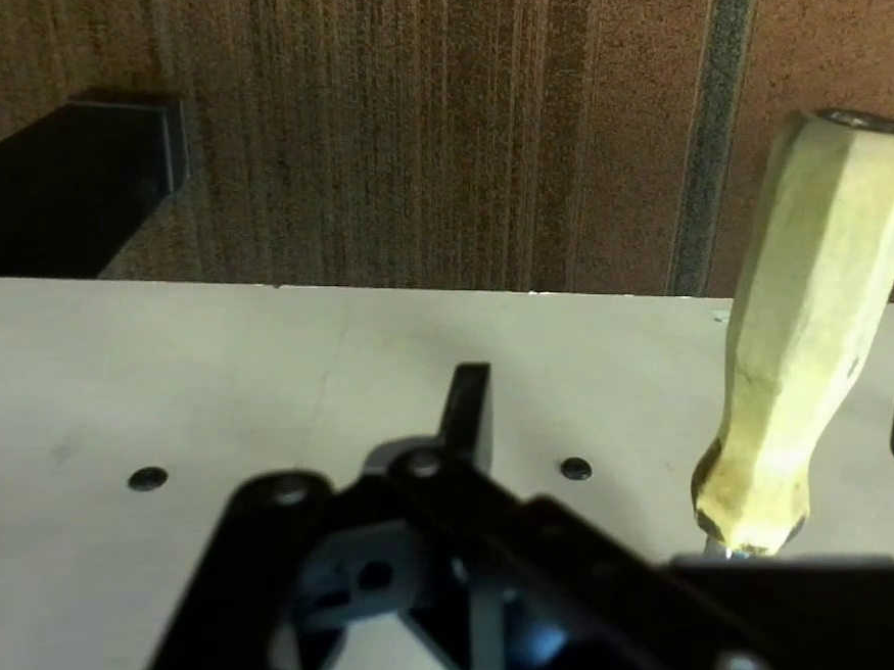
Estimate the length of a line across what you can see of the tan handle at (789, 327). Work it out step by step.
Real span ≈ 3.4 cm
Edge pixels: (732, 307), (866, 354)
Span in pixels = √((866 - 732)² + (354 - 307)²) = 142 px
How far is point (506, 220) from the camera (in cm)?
106.9
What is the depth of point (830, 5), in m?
1.011
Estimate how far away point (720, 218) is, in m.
1.130
